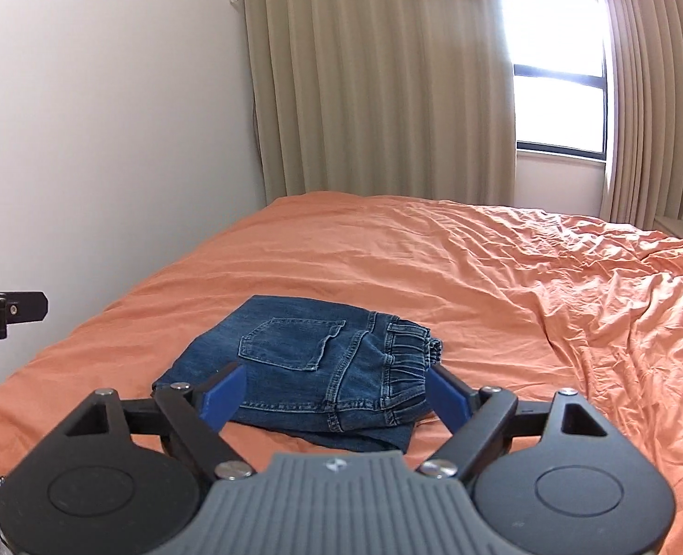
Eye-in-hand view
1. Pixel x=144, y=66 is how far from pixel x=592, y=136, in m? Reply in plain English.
Pixel x=592, y=136 and pixel x=144, y=66 are 2.30 metres apart.
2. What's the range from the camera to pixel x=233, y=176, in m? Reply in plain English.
Pixel x=233, y=176 appears at a camera distance of 1.74 metres.
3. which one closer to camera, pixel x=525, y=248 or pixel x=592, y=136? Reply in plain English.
When pixel x=525, y=248 and pixel x=592, y=136 are compared by distance to the camera, the closer is pixel x=525, y=248.
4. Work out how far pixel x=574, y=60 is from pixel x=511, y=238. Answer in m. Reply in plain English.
The 3D distance between pixel x=574, y=60 and pixel x=511, y=238 comes to 1.47 metres.
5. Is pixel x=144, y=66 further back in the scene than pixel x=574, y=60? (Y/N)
N
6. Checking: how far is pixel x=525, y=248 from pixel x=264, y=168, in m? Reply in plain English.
The straight-line distance between pixel x=525, y=248 and pixel x=264, y=168 is 1.56 metres.
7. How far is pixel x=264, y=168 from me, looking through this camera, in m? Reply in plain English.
Relative to the camera, pixel x=264, y=168 sits at a depth of 1.94 metres.
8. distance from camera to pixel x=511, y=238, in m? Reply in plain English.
Pixel x=511, y=238 lies at roughly 0.90 metres from the camera.
